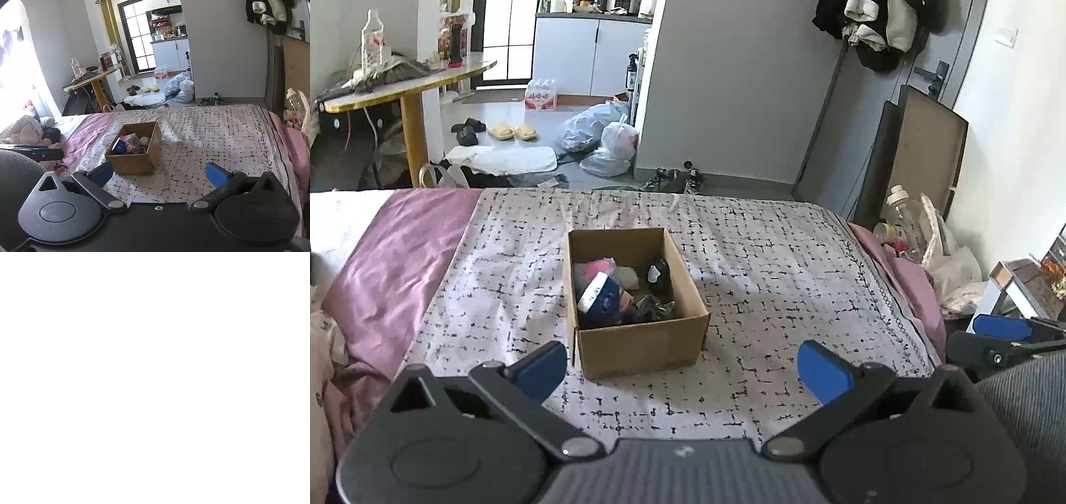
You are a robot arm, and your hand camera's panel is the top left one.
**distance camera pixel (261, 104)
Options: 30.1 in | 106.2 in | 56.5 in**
56.5 in

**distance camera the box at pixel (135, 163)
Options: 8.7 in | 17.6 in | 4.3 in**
17.6 in

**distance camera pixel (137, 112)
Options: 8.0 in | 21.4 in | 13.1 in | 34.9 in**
34.9 in

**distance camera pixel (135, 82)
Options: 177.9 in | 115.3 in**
115.3 in

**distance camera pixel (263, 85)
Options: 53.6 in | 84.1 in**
53.6 in

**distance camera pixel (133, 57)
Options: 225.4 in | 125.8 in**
125.8 in

